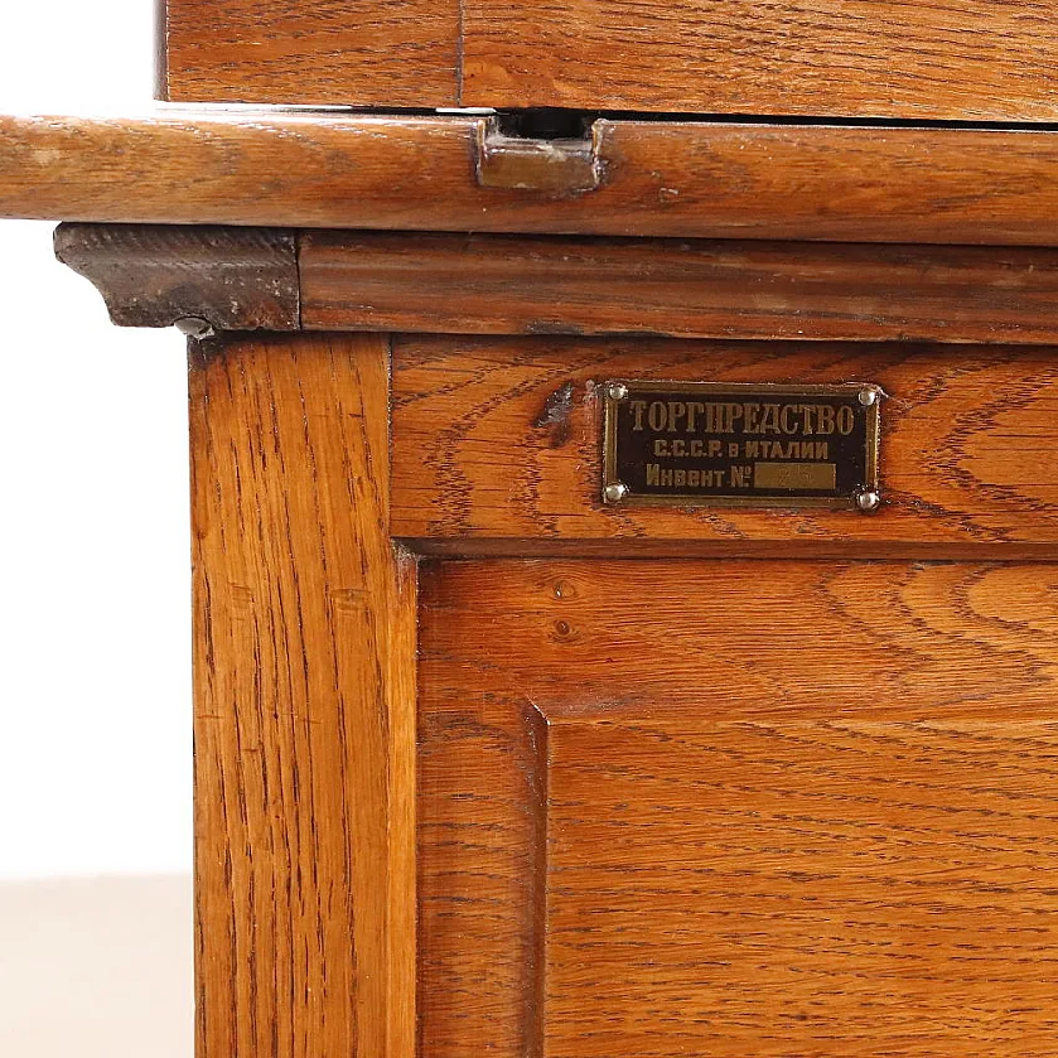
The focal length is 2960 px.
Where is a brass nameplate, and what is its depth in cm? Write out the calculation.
Location: (740, 441)
Endpoints: (604, 435), (879, 445)
Size in the image = √((879 - 604)² + (445 - 435)²) = 275 px
Physical size ≈ 5.5 cm
Depth = focal length × physical size / size in the image = 2960 × 5.5 / 275 = 59.2 cm
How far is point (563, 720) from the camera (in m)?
0.60
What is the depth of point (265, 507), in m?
0.59
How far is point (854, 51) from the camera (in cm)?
57.5
